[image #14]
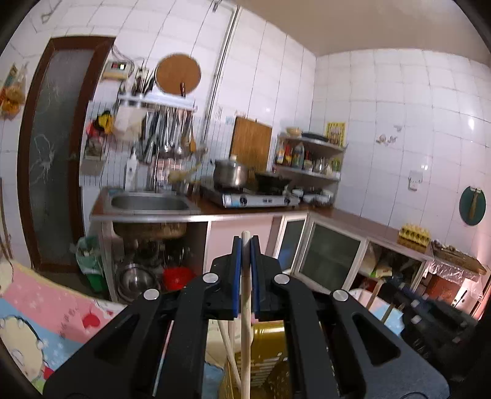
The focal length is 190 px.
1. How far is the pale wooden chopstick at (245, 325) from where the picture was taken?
Depth: 95 millimeters.
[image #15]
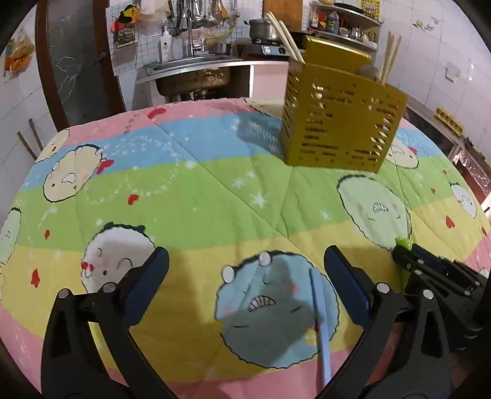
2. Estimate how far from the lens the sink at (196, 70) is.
Maybe 806 millimeters.
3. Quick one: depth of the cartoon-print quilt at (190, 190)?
Approximately 199 millimeters.
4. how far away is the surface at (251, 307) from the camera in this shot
Roughly 125 millimeters.
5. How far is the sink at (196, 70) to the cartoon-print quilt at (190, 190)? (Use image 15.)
Roughly 903 millimeters in a straight line.
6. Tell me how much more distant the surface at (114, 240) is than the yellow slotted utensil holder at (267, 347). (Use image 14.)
1037 millimeters.
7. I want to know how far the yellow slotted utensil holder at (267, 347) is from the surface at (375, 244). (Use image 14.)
1392 millimeters or so.
